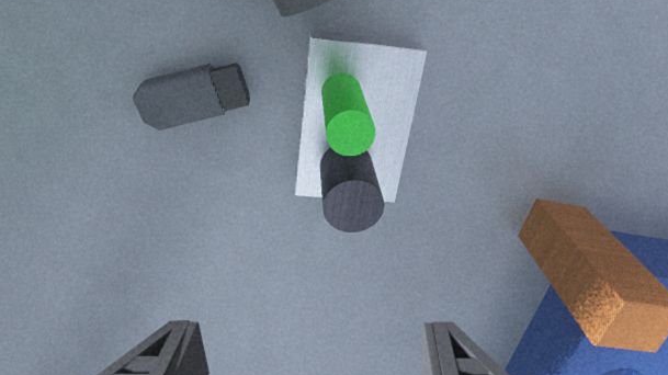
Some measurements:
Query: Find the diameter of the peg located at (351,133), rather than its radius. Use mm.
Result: roughly 19 mm
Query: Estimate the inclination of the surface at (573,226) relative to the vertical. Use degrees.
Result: roughly 0°
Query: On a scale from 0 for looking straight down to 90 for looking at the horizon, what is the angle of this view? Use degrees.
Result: roughly 31°
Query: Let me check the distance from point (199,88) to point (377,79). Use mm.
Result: roughly 84 mm
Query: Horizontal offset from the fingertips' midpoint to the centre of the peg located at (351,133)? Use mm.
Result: roughly 17 mm
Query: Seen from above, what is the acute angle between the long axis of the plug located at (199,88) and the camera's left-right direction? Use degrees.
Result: roughly 14°
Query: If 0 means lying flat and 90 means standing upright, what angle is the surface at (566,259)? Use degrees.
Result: roughly 90°
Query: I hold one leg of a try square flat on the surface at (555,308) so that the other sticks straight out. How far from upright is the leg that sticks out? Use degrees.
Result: roughly 90°
